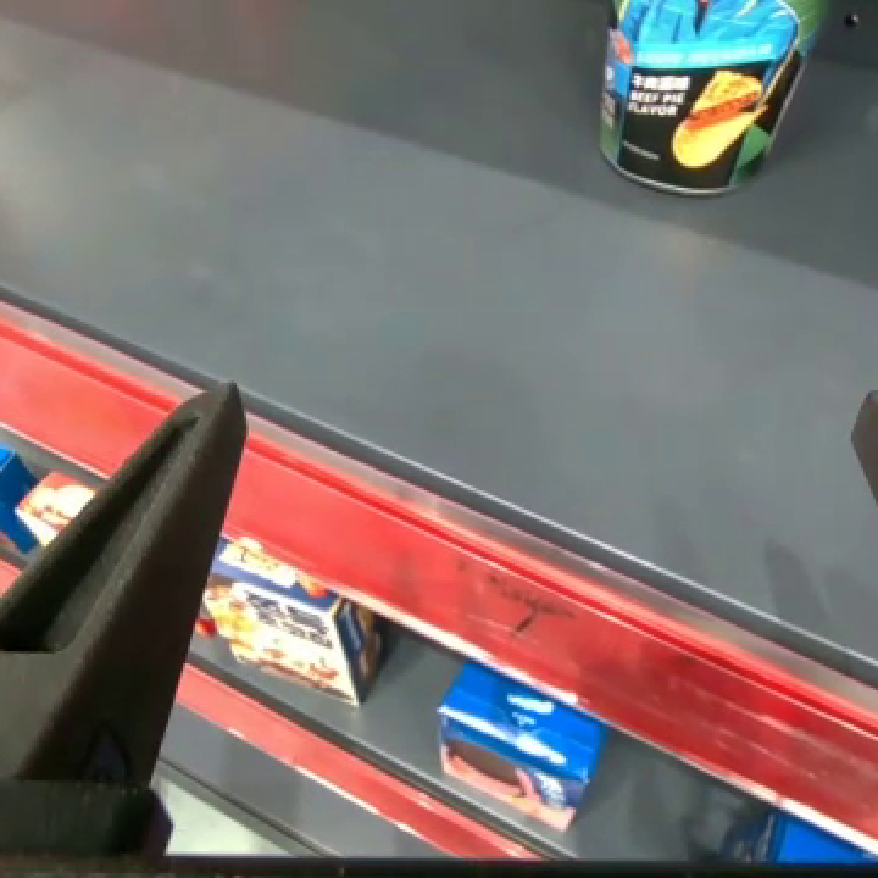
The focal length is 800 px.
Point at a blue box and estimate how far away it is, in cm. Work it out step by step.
Pixel: (520, 745)
Endpoints: (440, 706), (588, 780)
Size in the image = √((588 - 440)² + (780 - 706)²) = 165 px
Real size ≈ 8.9 cm
Distance from the camera = focal length × real size / size in the image = 800 × 8.9 / 165 = 43.2 cm
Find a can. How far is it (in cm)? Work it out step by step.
Pixel: (706, 57)
Endpoints: (603, 97), (788, 97)
Size in the image = 788 - 603 = 185 px
Real size ≈ 7.0 cm
Distance from the camera = focal length × real size / size in the image = 800 × 7.0 / 185 = 30.3 cm
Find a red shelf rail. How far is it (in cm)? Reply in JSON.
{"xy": [764, 718], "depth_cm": 23.2}
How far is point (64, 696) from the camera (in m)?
0.071
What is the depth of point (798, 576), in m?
0.232
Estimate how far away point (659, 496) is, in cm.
24.6
